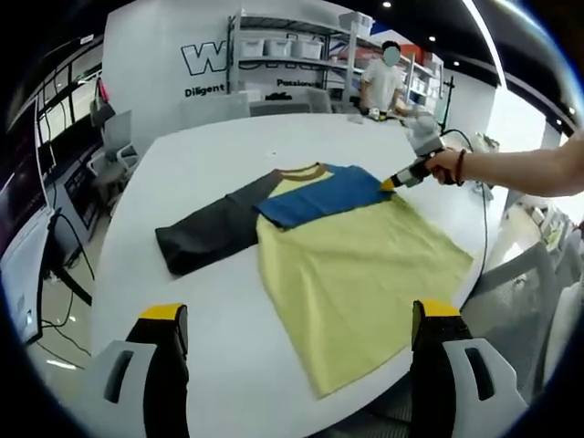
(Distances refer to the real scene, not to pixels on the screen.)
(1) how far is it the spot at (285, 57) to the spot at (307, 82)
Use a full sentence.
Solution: A string stretched from the spot at (285, 57) to the spot at (307, 82) would measure 0.98 m.
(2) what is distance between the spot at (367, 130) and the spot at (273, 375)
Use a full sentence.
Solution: In the real scene, the spot at (367, 130) and the spot at (273, 375) are separated by 1.06 m, point to point.
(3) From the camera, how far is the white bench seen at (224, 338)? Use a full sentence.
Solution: The camera is separated from the white bench seen at (224, 338) by 0.18 m.
